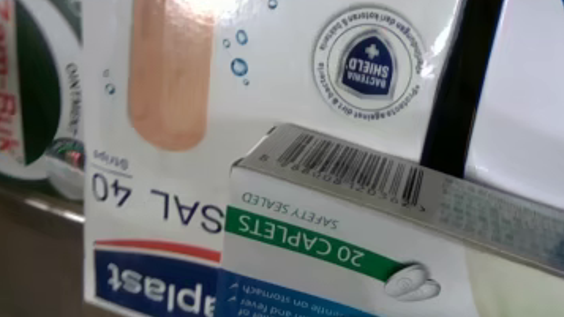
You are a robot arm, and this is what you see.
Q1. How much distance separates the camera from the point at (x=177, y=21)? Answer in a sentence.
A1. In camera coordinates, the point at (x=177, y=21) has a depth of 111 millimeters.

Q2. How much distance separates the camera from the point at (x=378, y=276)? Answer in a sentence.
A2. In camera coordinates, the point at (x=378, y=276) has a depth of 93 millimeters.

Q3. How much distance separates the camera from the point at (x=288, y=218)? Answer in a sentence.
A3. In camera coordinates, the point at (x=288, y=218) has a depth of 95 millimeters.

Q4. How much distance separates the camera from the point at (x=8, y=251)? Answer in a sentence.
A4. In camera coordinates, the point at (x=8, y=251) has a depth of 215 millimeters.

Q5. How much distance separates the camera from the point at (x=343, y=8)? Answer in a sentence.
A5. In camera coordinates, the point at (x=343, y=8) has a depth of 96 millimeters.

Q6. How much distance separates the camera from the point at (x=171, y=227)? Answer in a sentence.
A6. In camera coordinates, the point at (x=171, y=227) has a depth of 130 millimeters.

